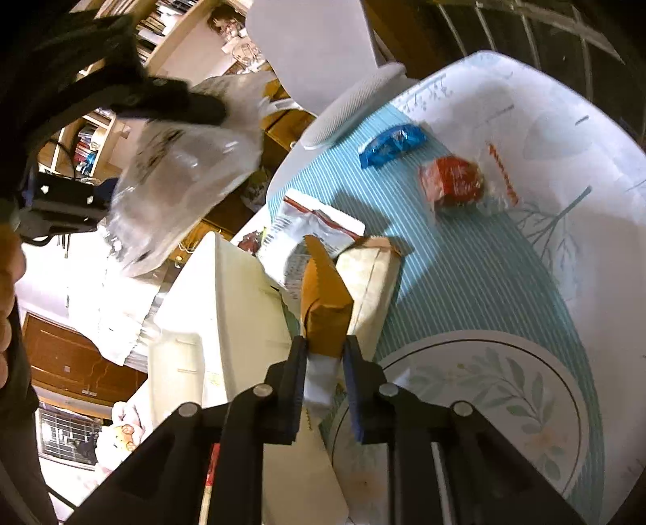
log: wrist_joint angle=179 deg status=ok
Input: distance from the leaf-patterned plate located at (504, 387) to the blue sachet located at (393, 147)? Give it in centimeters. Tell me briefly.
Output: Just about 24 cm.
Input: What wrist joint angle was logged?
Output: 179 deg
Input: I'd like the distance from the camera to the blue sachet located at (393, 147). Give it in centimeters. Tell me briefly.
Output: 23 cm.
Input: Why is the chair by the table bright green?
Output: It isn't; the chair is grey.
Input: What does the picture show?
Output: A black two-fingered gripper at a small packet over a patterned table with several wrapped items on it.
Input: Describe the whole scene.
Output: A black gripper is closing on a small packet with an orange-brown end above a table with a leaf-patterned, blue-striped surface. Other small wrapped items lie on the table, next to a cream-coloured container. A grey chair, shelves of books and a clear plastic bag can be seen behind.
